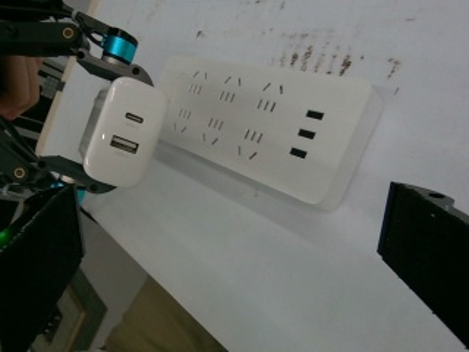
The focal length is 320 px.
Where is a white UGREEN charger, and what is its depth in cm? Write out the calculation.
Pixel: (122, 132)
Opposite edges: (104, 183), (139, 83)
Span in pixels = √((139 - 104)² + (183 - 83)²) = 106 px
Physical span ≈ 4.6 cm
Depth = focal length × physical span / span in pixels = 320 × 4.6 / 106 = 13.9 cm
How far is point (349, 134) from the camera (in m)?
0.197
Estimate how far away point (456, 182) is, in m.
0.180
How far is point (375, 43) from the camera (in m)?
0.228
